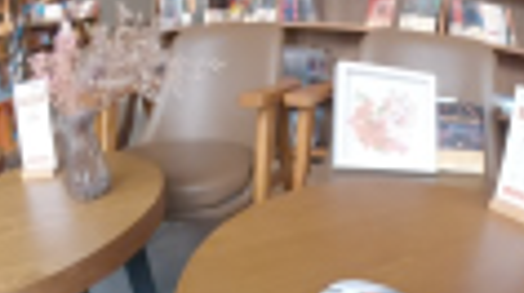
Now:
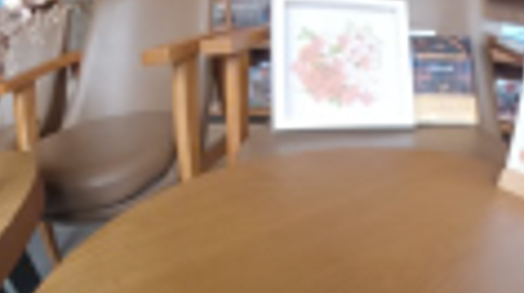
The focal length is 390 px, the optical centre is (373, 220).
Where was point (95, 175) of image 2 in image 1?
[186, 184]
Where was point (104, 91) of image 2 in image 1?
[178, 117]
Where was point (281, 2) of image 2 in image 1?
[343, 70]
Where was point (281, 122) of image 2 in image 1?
[339, 161]
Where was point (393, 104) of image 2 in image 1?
[421, 154]
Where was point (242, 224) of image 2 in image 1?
[340, 214]
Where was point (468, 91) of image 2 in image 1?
[478, 148]
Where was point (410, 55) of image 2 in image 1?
[436, 117]
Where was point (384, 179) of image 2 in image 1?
[419, 199]
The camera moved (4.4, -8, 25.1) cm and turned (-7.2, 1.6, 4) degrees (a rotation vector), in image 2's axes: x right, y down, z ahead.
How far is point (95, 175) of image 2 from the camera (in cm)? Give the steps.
Same point in image 1: (186, 184)
Lens distortion: too large to triangulate
Depth ≈ 58.2 cm
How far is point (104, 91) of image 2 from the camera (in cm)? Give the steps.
Same point in image 1: (178, 117)
Lens distortion: too large to triangulate
Depth ≈ 85.7 cm
